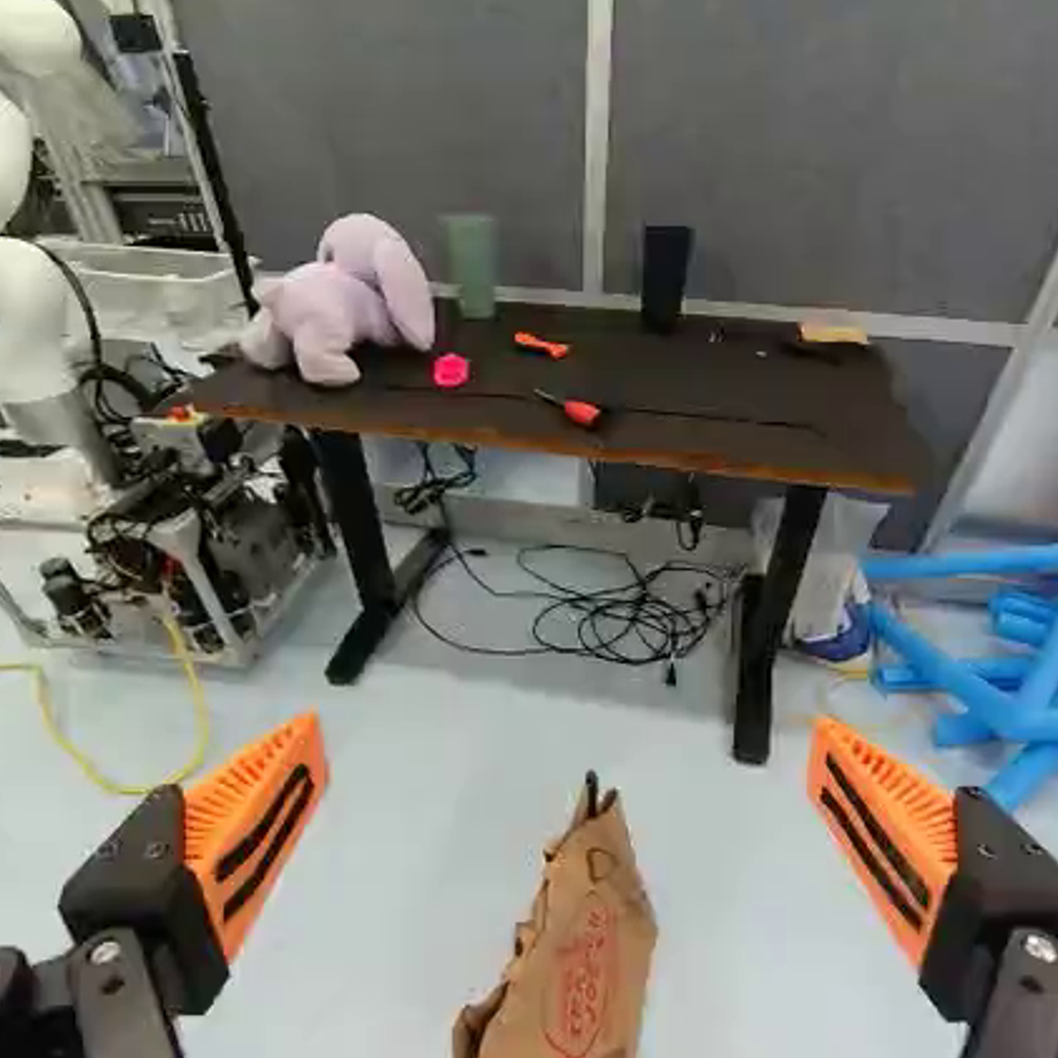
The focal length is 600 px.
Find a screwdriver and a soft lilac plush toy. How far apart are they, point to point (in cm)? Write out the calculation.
Screwdriver: at (581, 413), depth ~ 81.5 cm
Soft lilac plush toy: at (363, 292), depth ~ 86.4 cm
Difference in the image plane ~ 37.0 cm
Depth difference = 86.4 - 81.5 = 4.9 cm
Distance = sqrt(difference in the image plane**2 + depth difference**2) = sqrt(37.0**2 + 4.9**2) = 37.3 cm
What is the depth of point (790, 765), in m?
1.143
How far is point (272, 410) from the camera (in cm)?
83.8
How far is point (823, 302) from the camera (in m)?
1.157
